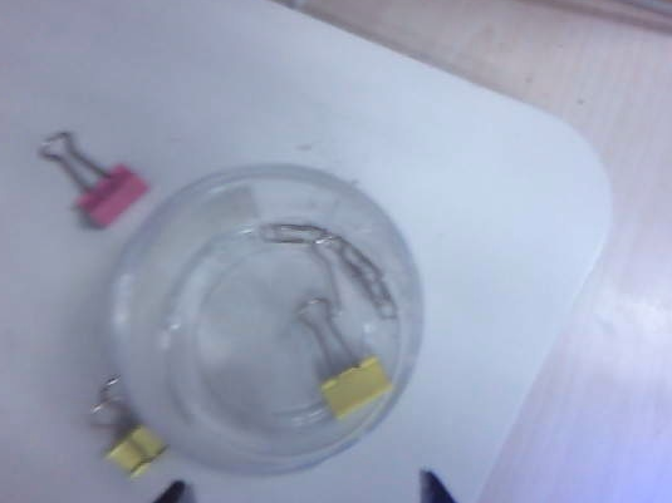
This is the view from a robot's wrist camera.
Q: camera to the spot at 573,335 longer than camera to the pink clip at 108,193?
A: Yep
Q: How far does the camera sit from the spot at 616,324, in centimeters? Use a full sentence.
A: Seen from the camera, the spot at 616,324 lies at a depth of 30.0 centimeters.
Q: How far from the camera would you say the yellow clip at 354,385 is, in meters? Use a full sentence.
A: The yellow clip at 354,385 has a depth from the camera of 0.229 meters.
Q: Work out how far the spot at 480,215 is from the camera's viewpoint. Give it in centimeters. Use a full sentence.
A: The spot at 480,215 sits 25.5 centimeters from the camera.
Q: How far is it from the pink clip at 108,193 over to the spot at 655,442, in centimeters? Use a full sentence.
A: Going straight from the pink clip at 108,193 to the spot at 655,442 covers 28.8 centimeters.
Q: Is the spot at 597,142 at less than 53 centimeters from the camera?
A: Yep
